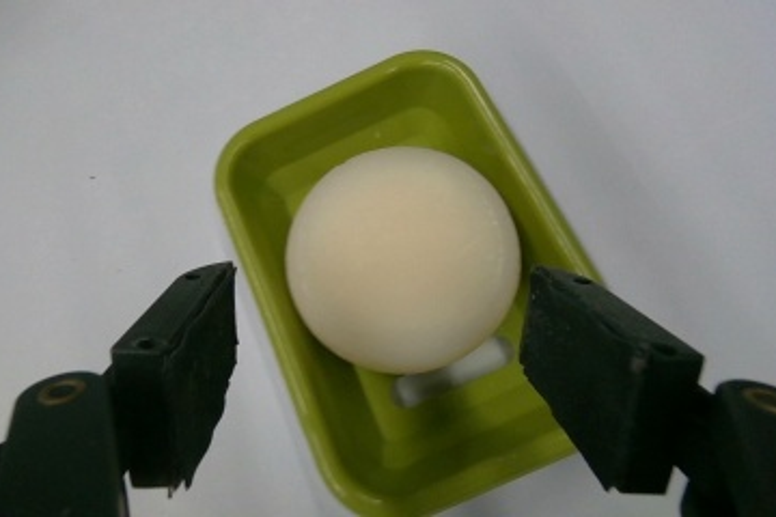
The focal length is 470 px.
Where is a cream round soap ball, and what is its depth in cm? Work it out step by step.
Position in the image: (406, 255)
Endpoints: (287, 259), (518, 259)
Apparent span = 518 − 287 = 231 px
Real span ≈ 6.5 cm
Depth = focal length × real span ÷ apparent span = 470 × 6.5 ÷ 231 = 13.2 cm
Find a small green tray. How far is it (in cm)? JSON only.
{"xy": [408, 459], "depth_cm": 13.7}
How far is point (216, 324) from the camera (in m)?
0.085
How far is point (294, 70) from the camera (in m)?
0.203
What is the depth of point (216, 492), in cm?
16.6
